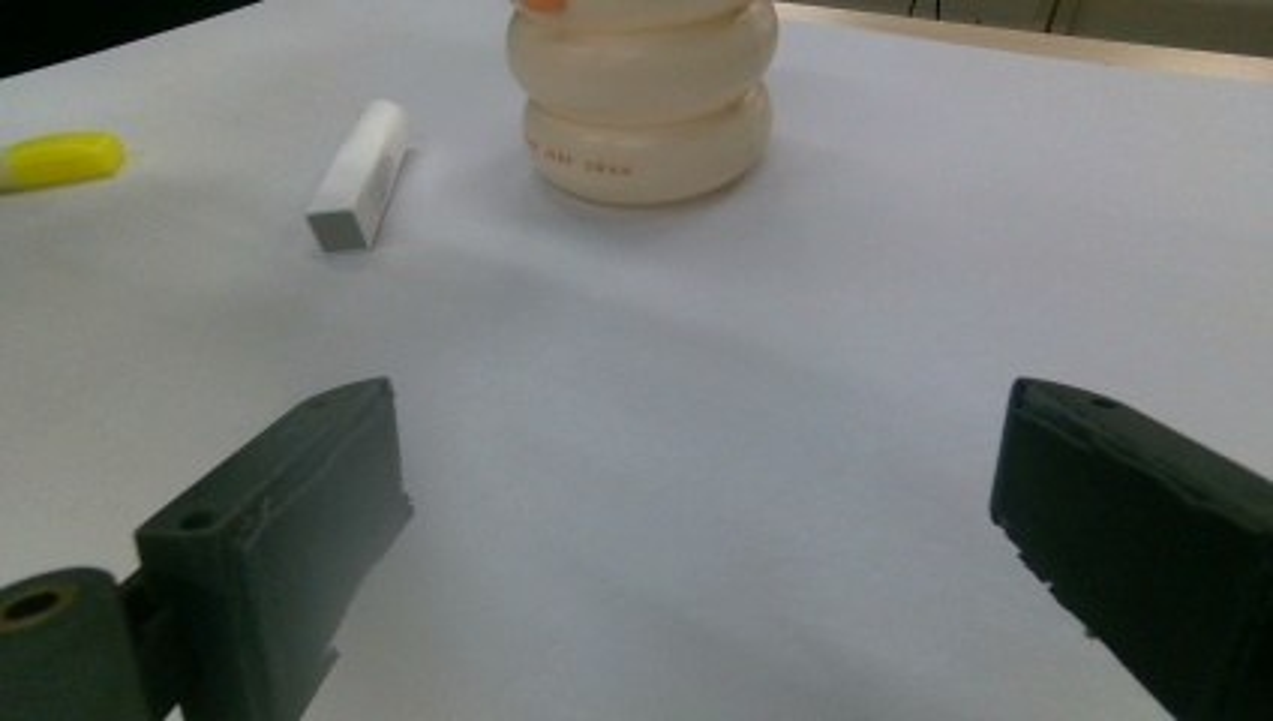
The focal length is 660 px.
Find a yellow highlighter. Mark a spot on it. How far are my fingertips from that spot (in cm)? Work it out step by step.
Where the fingertips would meet: pixel (687, 397), depth ~ 11.2 cm
Yellow highlighter: pixel (58, 157), depth ~ 30.1 cm
Ahead = object depth - fingertip depth = 30.1 - 11.2 = 18.9 cm
Right of the fingertips ~ -27.7 cm
Down from the fingertips ~ -10.0 cm
Distance = sqrt(ahead**2 + right**2 + down**2) = sqrt(18.9**2 + (-27.7)**2 + (-10.0)**2) = 35.0 cm
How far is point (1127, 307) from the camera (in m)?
0.194
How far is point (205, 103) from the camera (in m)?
0.372
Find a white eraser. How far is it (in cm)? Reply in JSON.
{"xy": [352, 199], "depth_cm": 23.8}
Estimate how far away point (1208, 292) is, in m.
0.196
